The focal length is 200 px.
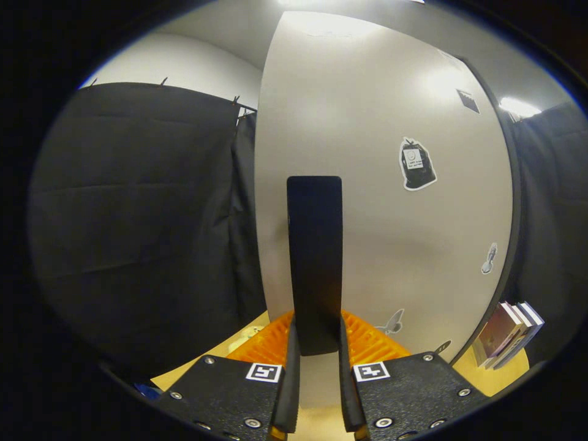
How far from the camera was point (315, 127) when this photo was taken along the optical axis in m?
0.141

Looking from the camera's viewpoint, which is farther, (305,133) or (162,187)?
(162,187)

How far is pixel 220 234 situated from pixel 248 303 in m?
0.502

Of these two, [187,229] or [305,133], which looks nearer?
[305,133]

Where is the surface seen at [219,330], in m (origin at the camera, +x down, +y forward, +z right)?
(0.803, 1.063, -0.518)

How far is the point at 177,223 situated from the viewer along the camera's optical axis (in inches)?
39.16

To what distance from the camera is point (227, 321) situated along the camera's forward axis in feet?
3.653

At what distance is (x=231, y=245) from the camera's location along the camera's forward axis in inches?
45.90

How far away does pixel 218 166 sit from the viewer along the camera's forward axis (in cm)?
121.4

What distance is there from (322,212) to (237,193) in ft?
3.751

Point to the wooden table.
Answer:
[491, 377]

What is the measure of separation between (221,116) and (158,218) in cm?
90.6

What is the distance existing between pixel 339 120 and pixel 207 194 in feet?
3.814

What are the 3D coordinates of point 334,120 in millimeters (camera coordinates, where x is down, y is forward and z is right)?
(-92, 141, 30)

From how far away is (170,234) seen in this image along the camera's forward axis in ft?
3.134

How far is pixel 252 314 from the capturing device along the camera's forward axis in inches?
42.95

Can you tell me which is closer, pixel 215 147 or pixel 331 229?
pixel 331 229

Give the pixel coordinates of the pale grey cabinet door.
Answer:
(390,233)

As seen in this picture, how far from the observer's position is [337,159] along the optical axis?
0.469ft
